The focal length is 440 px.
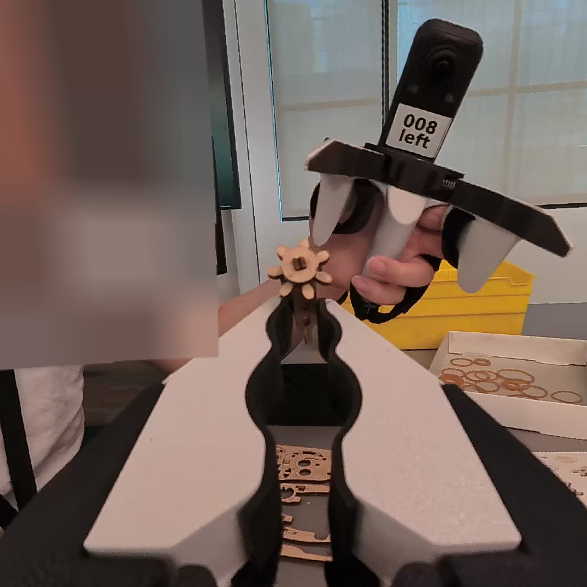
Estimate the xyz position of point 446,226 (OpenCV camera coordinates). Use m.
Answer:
(0.102, -0.042, 0.292)

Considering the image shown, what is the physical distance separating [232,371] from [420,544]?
0.05 metres

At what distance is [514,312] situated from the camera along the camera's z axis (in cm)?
59.0

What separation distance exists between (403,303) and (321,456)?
16.0cm

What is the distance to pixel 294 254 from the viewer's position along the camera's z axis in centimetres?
13.0

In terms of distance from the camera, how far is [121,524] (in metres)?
0.07

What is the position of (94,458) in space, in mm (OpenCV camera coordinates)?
(-35, 30, 77)

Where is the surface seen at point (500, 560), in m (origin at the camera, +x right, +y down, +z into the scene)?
(0.030, 0.038, 0.057)

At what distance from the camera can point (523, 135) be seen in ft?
9.26

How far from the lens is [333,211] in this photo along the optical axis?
0.26m

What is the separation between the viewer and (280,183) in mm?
3117

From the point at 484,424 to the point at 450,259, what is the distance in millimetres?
217

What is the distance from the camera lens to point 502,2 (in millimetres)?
2710

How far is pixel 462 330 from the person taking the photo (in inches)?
22.99

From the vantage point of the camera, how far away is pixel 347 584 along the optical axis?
25.3cm

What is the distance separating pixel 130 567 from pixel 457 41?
1.073ft
